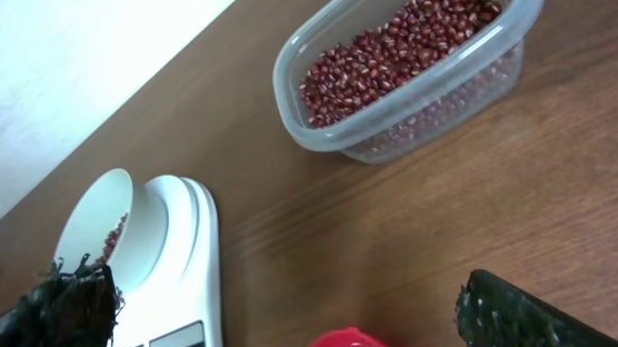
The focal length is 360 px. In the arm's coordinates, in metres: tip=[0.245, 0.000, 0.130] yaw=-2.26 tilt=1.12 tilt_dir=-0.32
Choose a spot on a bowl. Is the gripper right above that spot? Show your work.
Bowl: pixel (116, 198)
Going straight down, the gripper lands at: (453, 335)
Gap right in the picture ≈ -0.284 m
Gap up in the picture ≈ 0.135 m
Picture right, in the arm's axes = (cos(yaw), sin(yaw)) = (cos(-2.26), sin(-2.26)) = (-0.636, -0.772)
Picture up, in the arm's axes = (-sin(yaw), cos(yaw)) = (0.772, -0.636)
Move = gap right × picture right + gap up × picture up = -0.284 × (-0.636, -0.772) + 0.135 × (0.772, -0.636) = (0.285, 0.133) m
New position = tip + move = (0.245, 0.000) + (0.285, 0.133) = (0.530, 0.133) m
Distance to move = √(0.285² + 0.133²) = 0.315 m
Lined up (within 0.02 m)? 0.315 ≥ 0.02, so no
